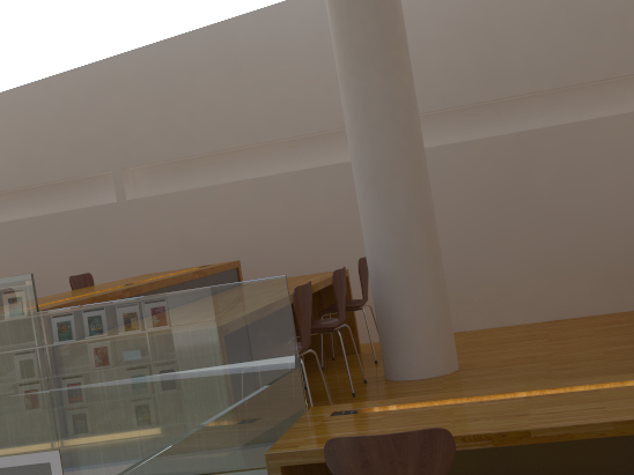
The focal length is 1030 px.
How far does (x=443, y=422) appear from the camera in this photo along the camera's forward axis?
351cm

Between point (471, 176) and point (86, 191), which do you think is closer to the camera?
point (471, 176)

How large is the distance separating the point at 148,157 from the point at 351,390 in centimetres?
314

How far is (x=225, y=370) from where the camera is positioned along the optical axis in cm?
421

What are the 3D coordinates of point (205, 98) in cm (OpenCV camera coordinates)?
(-88, -109, 800)

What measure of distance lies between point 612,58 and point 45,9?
445 centimetres

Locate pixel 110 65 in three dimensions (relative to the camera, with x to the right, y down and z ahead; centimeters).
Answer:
(-166, -139, 814)

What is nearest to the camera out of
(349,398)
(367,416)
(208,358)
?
(367,416)

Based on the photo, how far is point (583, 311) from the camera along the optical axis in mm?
7521

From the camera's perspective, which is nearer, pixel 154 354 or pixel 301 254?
pixel 154 354

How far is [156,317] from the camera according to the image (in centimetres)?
424

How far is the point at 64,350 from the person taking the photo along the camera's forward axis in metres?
4.29

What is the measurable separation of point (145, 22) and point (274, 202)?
1.83 metres

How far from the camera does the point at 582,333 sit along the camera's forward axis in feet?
22.0

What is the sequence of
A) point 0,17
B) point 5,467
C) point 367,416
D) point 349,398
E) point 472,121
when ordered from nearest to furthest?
point 367,416, point 5,467, point 349,398, point 472,121, point 0,17

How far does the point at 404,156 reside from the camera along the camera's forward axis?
19.2 feet

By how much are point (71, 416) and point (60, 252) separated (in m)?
4.20

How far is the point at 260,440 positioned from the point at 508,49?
471 centimetres

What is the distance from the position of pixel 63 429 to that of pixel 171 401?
1.65 ft

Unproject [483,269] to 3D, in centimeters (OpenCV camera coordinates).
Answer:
(121, 24, 764)

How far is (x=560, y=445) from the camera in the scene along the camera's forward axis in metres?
3.94

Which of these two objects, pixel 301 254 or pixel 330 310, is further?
pixel 301 254

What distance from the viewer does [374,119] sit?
5.84m
